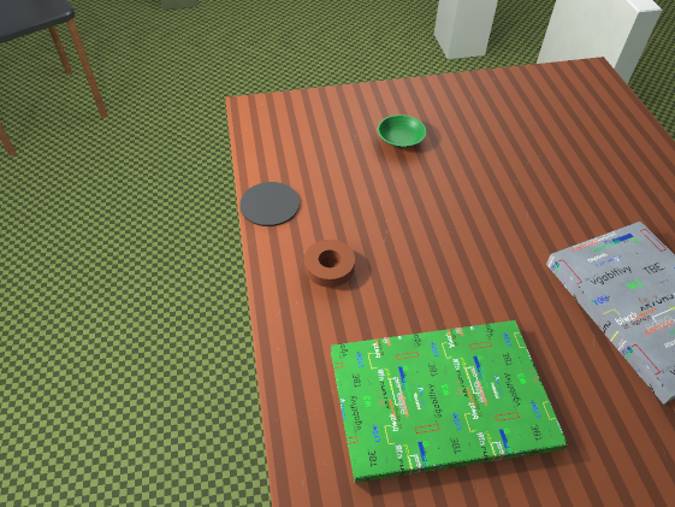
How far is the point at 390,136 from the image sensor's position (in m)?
1.023

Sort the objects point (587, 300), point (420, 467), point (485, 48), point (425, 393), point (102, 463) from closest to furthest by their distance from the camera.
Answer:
point (420, 467)
point (425, 393)
point (587, 300)
point (102, 463)
point (485, 48)

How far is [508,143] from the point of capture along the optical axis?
1022 millimetres

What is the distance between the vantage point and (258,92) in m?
2.516

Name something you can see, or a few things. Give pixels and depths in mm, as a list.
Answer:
- book (641, 305): 787 mm
- bowl (401, 130): 1034 mm

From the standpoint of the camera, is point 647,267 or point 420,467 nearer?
point 420,467

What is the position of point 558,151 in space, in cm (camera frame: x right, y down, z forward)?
(37.8, -17.5, 101.2)

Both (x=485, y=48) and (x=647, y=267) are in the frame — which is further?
(x=485, y=48)

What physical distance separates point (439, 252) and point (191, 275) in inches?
47.45

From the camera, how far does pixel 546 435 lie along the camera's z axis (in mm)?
679

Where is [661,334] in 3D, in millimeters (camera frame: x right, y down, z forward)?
(412, 102, 759)

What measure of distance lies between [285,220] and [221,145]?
58.97 inches

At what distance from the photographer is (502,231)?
89.5 centimetres

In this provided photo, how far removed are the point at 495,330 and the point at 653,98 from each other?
2.227 m

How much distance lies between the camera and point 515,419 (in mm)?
690

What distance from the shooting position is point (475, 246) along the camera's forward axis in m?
0.876

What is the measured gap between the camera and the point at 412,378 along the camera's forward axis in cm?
72.0

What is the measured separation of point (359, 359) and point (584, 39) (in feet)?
6.638
